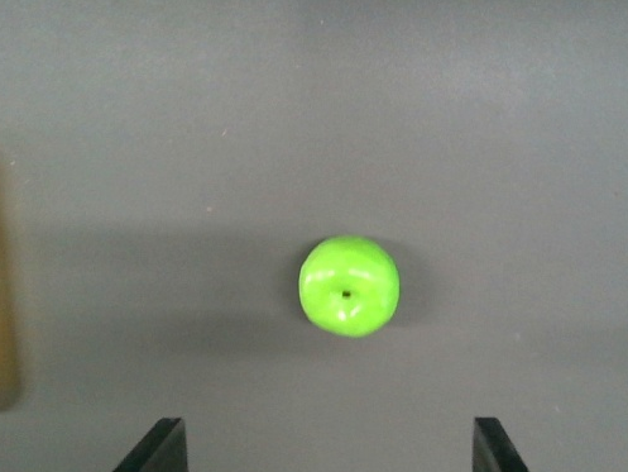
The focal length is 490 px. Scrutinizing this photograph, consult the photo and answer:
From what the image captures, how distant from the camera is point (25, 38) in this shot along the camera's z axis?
400 millimetres

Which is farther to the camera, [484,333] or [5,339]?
[5,339]

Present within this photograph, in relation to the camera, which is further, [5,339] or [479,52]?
[5,339]

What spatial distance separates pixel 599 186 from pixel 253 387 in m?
0.347

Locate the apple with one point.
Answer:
(349,286)

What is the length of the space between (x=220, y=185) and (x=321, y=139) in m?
0.091

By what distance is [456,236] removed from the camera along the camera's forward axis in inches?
15.85

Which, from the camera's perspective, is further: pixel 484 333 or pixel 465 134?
pixel 484 333

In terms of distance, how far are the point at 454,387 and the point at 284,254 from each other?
0.196 meters

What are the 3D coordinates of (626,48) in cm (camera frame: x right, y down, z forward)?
(23.8, -14.3, 36.0)

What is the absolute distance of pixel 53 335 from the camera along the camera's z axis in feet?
1.493

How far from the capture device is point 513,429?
437mm

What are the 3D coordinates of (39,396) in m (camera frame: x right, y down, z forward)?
(-0.258, 0.152, 0.471)

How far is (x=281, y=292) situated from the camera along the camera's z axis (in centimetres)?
42.7

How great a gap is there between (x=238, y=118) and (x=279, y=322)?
175 mm

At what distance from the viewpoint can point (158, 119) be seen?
0.404m

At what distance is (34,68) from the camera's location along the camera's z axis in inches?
15.93

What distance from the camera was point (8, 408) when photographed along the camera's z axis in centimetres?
47.7
